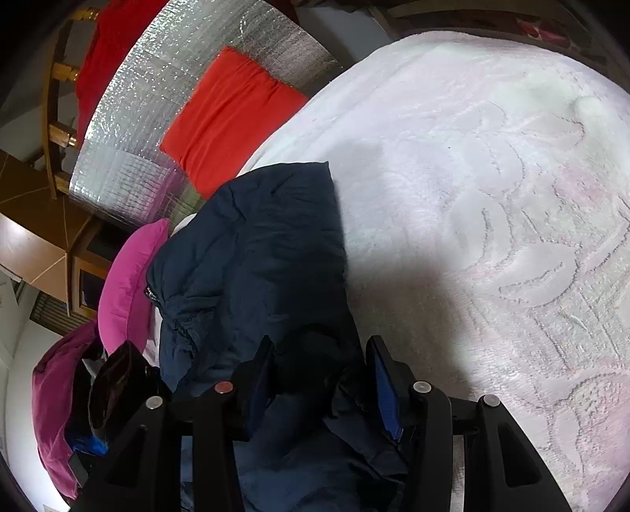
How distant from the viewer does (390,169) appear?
17.4 centimetres

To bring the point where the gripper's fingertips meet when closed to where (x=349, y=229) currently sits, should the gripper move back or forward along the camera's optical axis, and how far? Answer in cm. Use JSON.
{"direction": "forward", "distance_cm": 5.2}

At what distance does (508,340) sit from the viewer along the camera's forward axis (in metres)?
0.086

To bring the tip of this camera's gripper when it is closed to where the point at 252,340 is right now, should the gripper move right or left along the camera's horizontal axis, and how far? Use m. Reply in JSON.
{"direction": "left", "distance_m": 0.039}

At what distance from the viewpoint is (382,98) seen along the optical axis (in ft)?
0.721

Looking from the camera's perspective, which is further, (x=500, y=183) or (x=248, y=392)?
(x=500, y=183)

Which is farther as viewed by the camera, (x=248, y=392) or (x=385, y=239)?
(x=385, y=239)

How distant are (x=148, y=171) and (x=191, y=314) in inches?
30.19

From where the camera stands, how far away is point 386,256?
15.0 cm

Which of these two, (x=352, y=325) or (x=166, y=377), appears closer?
(x=352, y=325)

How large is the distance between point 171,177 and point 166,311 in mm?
707

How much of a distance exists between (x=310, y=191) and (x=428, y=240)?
0.088 meters

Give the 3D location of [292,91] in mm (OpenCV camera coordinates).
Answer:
(-67, -462, 472)

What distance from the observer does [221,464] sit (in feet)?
0.141

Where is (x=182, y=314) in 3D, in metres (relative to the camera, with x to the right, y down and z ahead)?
(-0.156, 0.043, 0.242)

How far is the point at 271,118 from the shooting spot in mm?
480

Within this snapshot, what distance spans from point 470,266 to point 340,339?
80 millimetres

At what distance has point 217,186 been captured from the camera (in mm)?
559

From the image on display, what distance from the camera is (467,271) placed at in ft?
0.367

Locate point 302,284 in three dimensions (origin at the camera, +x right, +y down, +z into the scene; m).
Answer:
(-0.010, 0.004, 0.137)

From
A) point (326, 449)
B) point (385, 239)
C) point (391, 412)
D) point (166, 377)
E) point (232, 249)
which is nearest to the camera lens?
point (391, 412)

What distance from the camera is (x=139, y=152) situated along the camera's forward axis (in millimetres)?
588

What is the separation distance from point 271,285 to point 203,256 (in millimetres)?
101

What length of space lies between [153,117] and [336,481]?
941 millimetres

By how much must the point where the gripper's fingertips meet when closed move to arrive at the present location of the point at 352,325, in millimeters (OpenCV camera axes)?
(17, -10, 2)

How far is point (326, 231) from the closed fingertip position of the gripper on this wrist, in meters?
0.073

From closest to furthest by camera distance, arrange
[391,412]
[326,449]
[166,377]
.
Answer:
1. [391,412]
2. [326,449]
3. [166,377]
